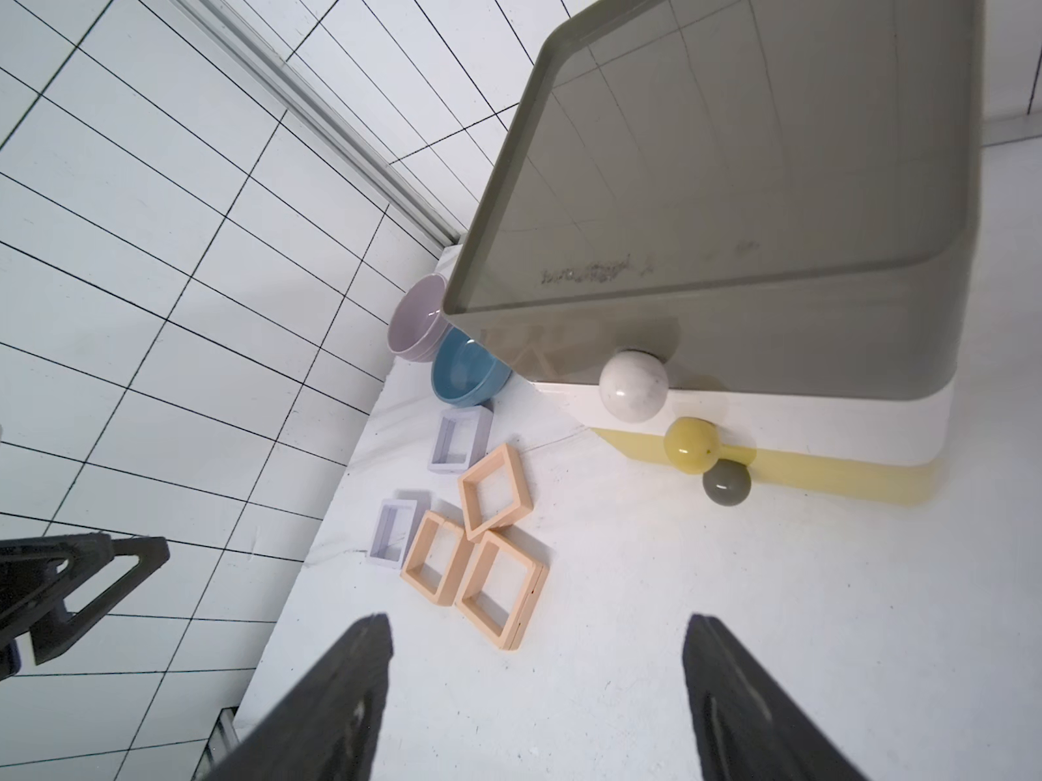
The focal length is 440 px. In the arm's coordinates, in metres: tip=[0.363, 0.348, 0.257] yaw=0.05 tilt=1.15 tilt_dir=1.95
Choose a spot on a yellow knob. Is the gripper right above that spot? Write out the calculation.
Yellow knob: at (690, 443)
Where the gripper would land: (777, 680)
Error right in the picture ~ 0.008 m (as if seen from straight overhead; perspective puts the point's pixel left of the landing spot)
Error up in the picture ~ 0.093 m
Picture right, in the arm's axes = (cos(yaw), sin(yaw)) = (cos(0.05), sin(0.05)) = (0.999, 0.050)
Picture up, in the arm's axes = (-sin(yaw), cos(yaw)) = (-0.050, 0.999)
Move = error right * picture right + error up * picture up = 0.008 * (0.999, 0.050) + 0.093 * (-0.050, 0.999) = (0.003, 0.093) m
Target = tip + move = (0.363, 0.348) + (0.003, 0.093) = (0.366, 0.441) m
Length of the move = sqrt(0.003**2 + 0.093**2) = 0.093 m
Lined up (within 0.02 m)? 0.093 >= 0.02, so no
